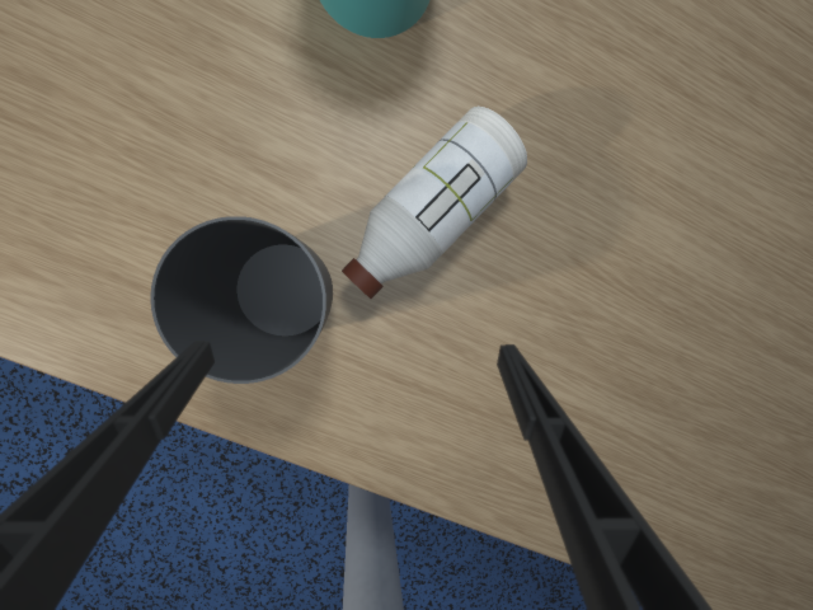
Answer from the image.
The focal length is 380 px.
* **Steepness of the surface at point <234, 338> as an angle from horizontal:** 88°
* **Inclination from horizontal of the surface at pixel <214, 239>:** 89°
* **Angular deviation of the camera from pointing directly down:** 8°
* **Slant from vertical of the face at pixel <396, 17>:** 2°
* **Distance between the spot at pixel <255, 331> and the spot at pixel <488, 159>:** 0.207 m
